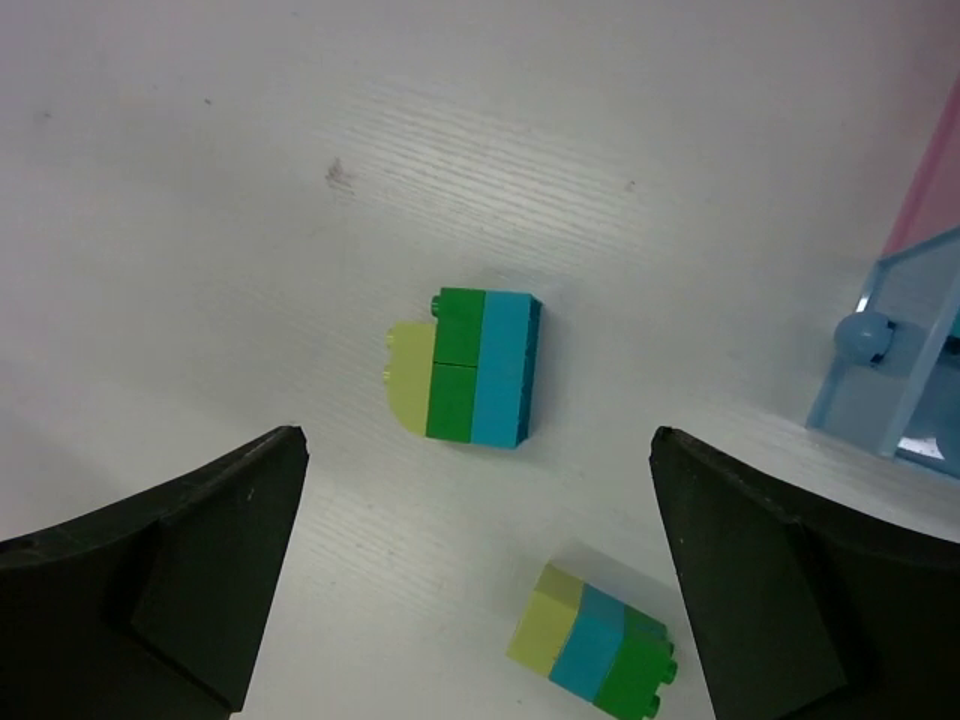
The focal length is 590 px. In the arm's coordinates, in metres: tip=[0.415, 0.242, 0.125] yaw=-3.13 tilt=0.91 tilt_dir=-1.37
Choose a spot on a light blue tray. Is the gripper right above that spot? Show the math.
Light blue tray: pixel (900, 374)
Spot straight below the gripper: (542, 411)
Gap right in the picture ≈ 0.116 m
Gap up in the picture ≈ 0.016 m
Picture right, in the arm's axes = (cos(yaw), sin(yaw)) = (cos(-3.13), sin(-3.13)) = (-1.000, -0.012)
Picture up, in the arm's axes = (-sin(yaw), cos(yaw)) = (0.012, -1.000)
Move = gap right * picture right + gap up * picture up = 0.116 * (-1.000, -0.012) + 0.016 * (0.012, -1.000) = (-0.116, -0.017) m
New position = tip + move = (0.415, 0.242) + (-0.116, -0.017) = (0.299, 0.225) m
Length of the move = sqrt((-0.116)^2 + (-0.017)^2) = 0.117 m
Lined up (within 0.02 m)? 0.117 >= 0.02, so no
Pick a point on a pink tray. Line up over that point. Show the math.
Pink tray: pixel (933, 195)
Spot straight below the gripper: (542, 411)
Gap right in the picture ≈ 0.148 m
Gap up in the picture ≈ 0.081 m
Picture right, in the arm's axes = (cos(yaw), sin(yaw)) = (cos(-3.13), sin(-3.13)) = (-1.000, -0.012)
Picture up, in the arm's axes = (-sin(yaw), cos(yaw)) = (0.012, -1.000)
Move = gap right * picture right + gap up * picture up = 0.148 * (-1.000, -0.012) + 0.081 * (0.012, -1.000) = (-0.147, -0.083) m
New position = tip + move = (0.415, 0.242) + (-0.147, -0.083) = (0.268, 0.159) m
Length of the move = sqrt((-0.147)^2 + (-0.083)^2) = 0.169 m
Lined up to begin with (within 0.02 m)? 0.169 >= 0.02, so no
